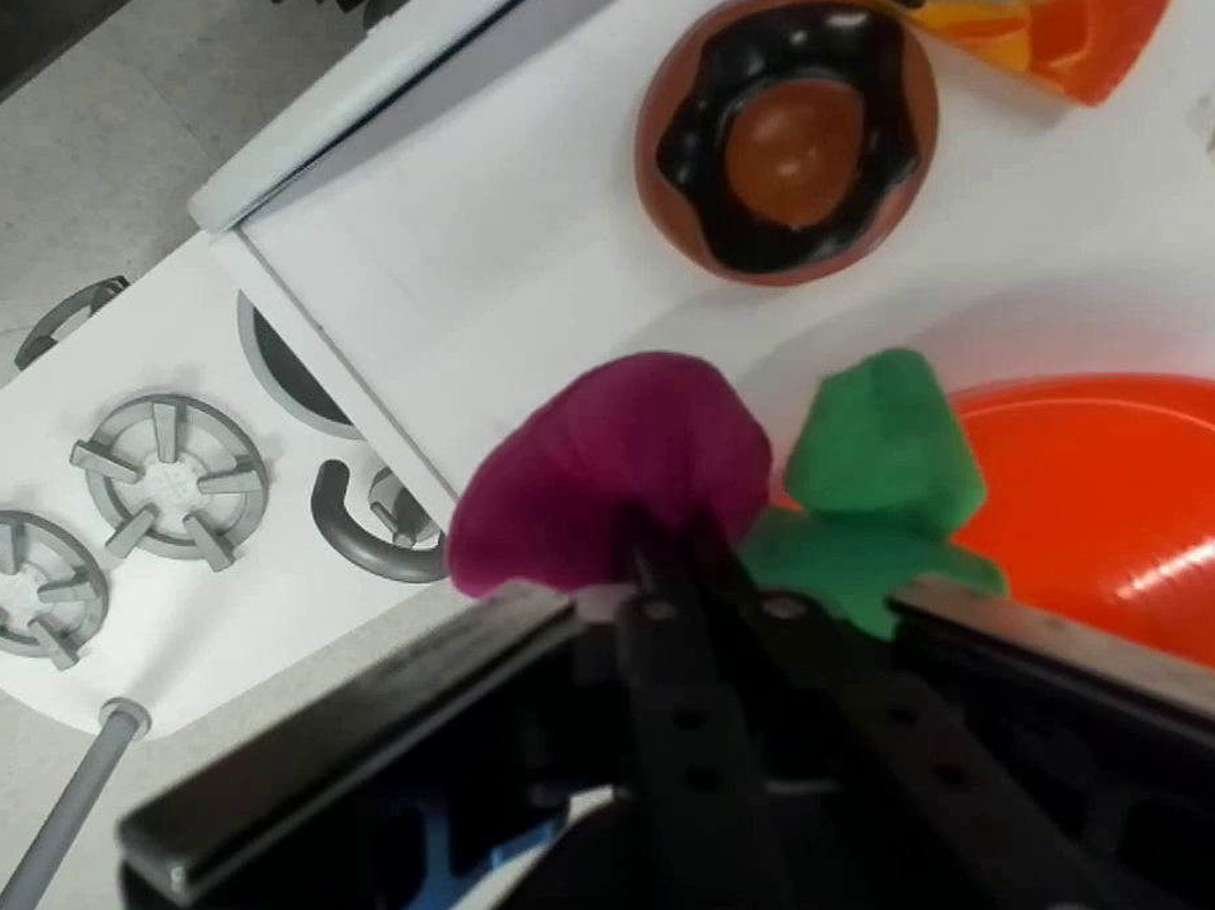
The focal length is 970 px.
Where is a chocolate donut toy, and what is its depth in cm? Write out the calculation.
Location: (788, 138)
Edges: (635, 138), (936, 138)
Span in the image = 936 - 635 = 301 px
Actual span ≈ 6.0 cm
Distance from the camera = focal length * actual span / span in the image = 970 * 6.0 / 301 = 19.3 cm
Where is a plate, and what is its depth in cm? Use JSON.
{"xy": [1154, 520], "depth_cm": 24.3}
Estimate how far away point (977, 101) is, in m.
0.208
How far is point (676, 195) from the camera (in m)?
0.201
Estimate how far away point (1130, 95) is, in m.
0.204
